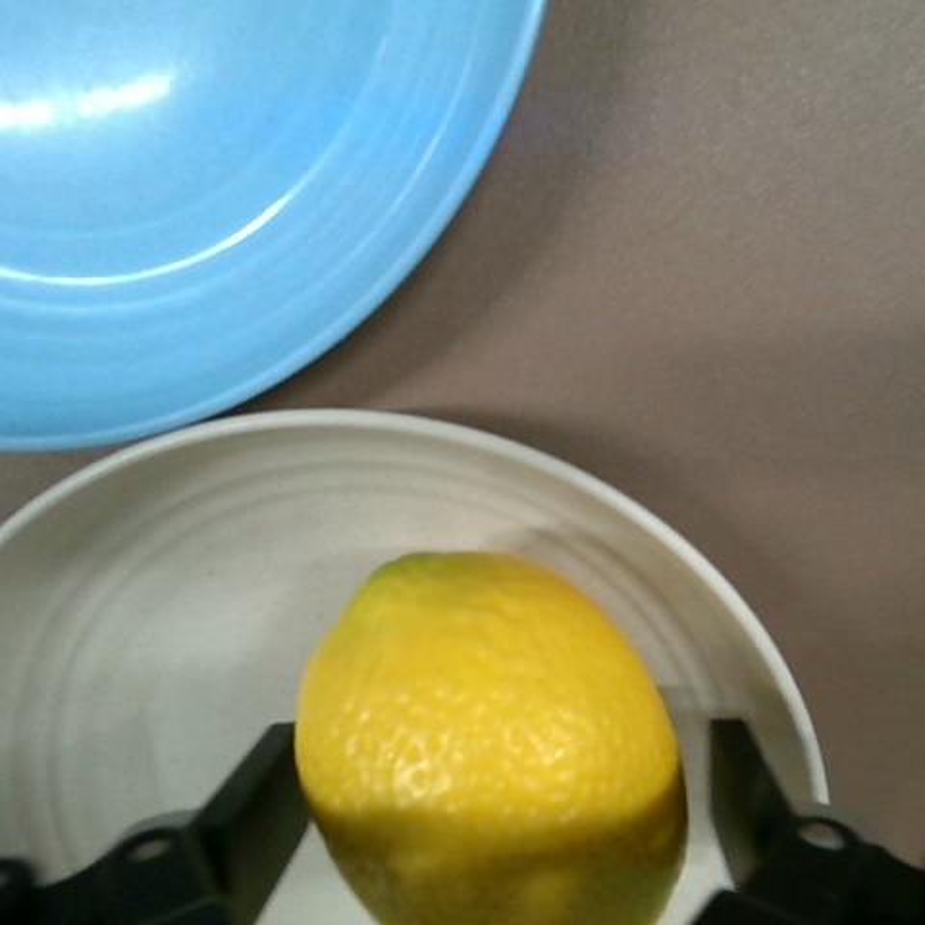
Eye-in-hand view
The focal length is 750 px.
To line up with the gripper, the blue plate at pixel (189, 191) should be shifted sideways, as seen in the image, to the right.
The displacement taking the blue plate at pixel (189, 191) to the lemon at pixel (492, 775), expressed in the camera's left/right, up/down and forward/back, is 0.06m right, 0.10m down and 0.03m back.
